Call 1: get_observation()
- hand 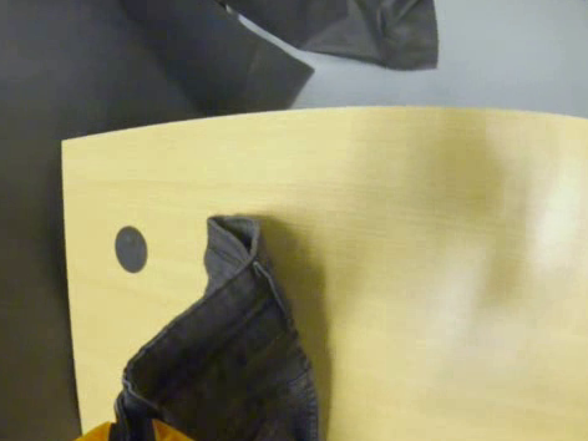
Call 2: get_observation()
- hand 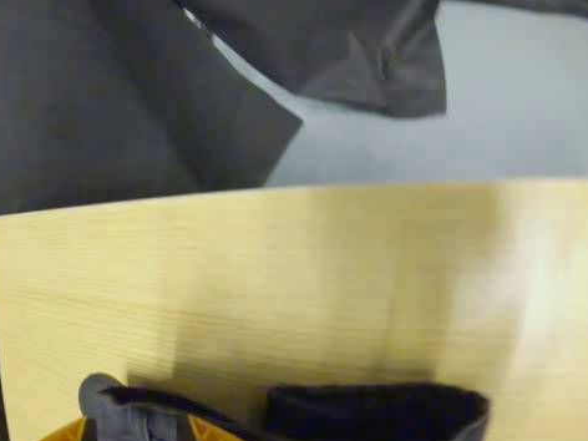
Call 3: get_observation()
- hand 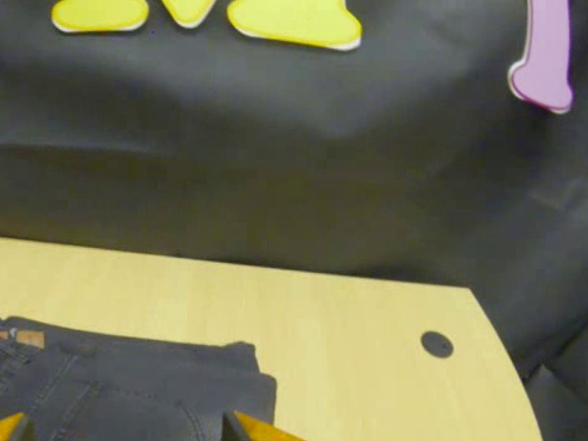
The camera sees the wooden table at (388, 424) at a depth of 402 mm.
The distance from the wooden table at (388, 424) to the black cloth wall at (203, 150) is 435 mm.
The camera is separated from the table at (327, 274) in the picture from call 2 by 161 mm.
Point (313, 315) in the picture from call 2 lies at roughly 162 mm from the camera.
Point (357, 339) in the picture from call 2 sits 156 mm from the camera.
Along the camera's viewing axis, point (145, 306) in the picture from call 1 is 400 mm out.
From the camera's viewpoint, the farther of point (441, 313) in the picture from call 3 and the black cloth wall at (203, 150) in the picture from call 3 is point (441, 313) in the picture from call 3.
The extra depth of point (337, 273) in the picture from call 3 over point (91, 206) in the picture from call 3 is 124 mm.
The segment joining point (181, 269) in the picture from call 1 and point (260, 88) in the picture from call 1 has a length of 684 mm.
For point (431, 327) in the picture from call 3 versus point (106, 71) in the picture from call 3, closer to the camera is point (106, 71) in the picture from call 3.
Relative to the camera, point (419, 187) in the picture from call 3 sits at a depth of 561 mm.
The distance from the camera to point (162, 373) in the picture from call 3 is 365 mm.
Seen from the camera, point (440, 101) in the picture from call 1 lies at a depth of 901 mm.
